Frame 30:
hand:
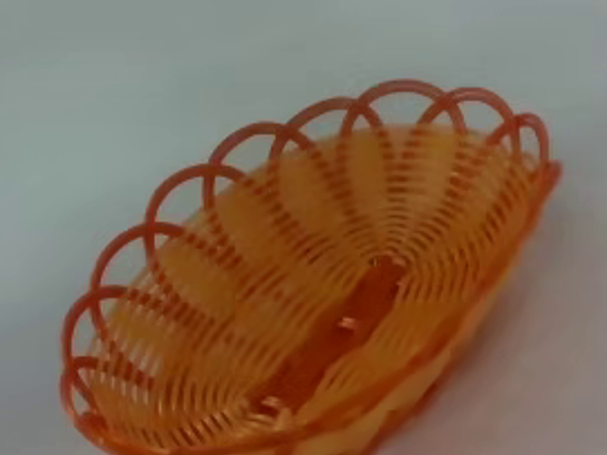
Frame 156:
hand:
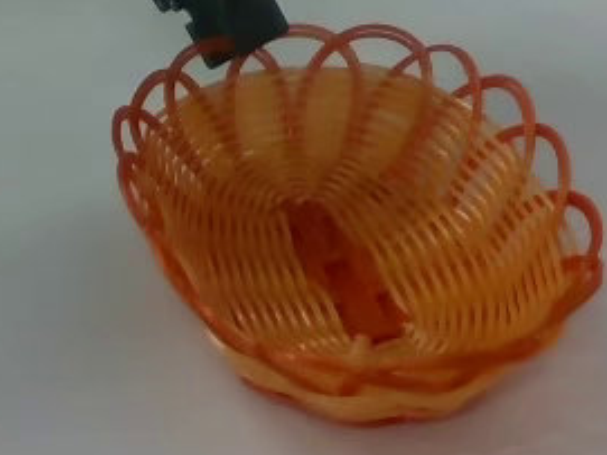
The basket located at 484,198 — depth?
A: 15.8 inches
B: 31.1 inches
A

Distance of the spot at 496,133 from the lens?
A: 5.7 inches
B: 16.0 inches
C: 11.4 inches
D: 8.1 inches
B

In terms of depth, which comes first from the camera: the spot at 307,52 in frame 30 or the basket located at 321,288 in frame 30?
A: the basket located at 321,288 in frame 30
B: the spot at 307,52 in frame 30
A

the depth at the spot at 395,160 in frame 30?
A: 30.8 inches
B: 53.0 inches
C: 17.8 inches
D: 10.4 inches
C

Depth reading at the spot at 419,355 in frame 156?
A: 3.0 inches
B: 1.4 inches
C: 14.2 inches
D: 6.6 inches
C

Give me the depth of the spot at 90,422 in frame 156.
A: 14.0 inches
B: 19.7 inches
A

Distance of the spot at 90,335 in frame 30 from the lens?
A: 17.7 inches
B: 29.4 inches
A

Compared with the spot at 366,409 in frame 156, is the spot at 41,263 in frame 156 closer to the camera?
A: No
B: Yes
A

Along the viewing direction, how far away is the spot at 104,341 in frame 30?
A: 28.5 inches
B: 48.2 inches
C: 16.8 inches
C

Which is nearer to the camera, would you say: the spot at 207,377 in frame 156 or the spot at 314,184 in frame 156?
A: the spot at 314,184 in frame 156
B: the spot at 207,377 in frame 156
B

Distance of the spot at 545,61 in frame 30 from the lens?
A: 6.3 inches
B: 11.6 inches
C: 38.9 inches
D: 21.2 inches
D

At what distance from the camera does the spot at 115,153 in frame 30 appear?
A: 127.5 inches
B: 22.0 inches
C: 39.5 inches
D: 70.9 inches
B

